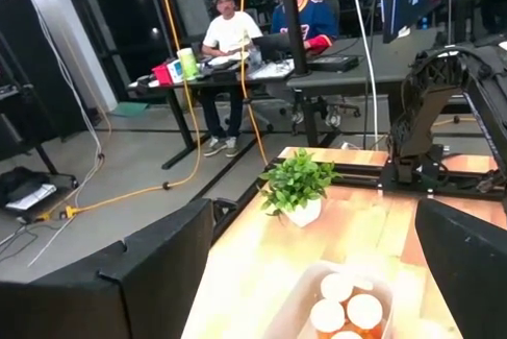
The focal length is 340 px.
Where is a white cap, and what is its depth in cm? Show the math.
Location: (328, 316)
Opposite edges: (310, 316), (345, 316)
Size in pixels = 345 − 310 = 35 px
True size ≈ 4.8 cm
Depth = focal length × true size ÷ size in pixels = 340 × 4.8 ÷ 35 = 46.6 cm
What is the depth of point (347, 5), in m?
3.217
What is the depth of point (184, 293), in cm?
8.6
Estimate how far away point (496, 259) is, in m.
0.076
